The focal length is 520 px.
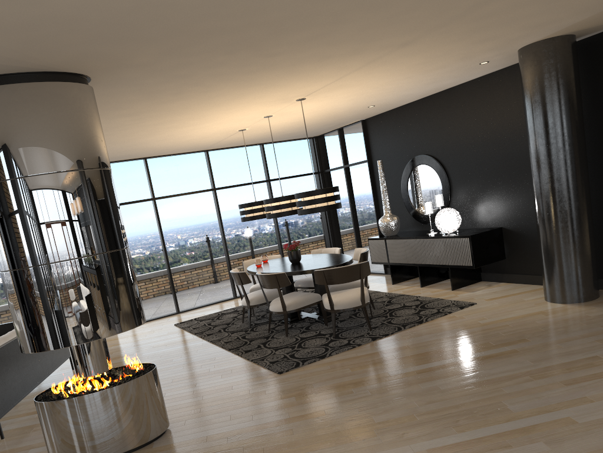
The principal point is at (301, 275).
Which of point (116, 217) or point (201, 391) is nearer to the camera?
point (116, 217)

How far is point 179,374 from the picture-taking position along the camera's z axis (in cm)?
560

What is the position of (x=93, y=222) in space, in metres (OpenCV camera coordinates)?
(-1.46, -0.38, 3.66)

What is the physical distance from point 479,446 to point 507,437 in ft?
0.61

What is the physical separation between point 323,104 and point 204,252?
3.83m

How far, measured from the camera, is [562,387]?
3.67 metres

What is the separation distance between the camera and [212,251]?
373 inches

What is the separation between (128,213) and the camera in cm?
874

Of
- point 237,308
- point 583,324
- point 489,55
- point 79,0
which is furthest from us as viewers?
point 237,308

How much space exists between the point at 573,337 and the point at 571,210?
1.54 metres

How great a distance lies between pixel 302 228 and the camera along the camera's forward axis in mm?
10301

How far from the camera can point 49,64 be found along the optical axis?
3335 millimetres

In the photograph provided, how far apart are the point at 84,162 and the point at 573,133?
4.66 m

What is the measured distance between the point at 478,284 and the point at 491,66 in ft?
9.30

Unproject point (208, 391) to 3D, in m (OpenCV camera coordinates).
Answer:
(-0.87, 1.08, 4.90)

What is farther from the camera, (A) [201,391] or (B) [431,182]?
(B) [431,182]

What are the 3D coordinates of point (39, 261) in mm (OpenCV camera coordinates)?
(-1775, -100, 3524)

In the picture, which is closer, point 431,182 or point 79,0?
point 79,0

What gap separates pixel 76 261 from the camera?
360cm

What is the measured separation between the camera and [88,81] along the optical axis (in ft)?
12.5

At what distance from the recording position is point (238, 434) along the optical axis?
12.6ft

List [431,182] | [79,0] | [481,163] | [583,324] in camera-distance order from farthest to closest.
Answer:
1. [431,182]
2. [481,163]
3. [583,324]
4. [79,0]

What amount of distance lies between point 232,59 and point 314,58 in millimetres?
762
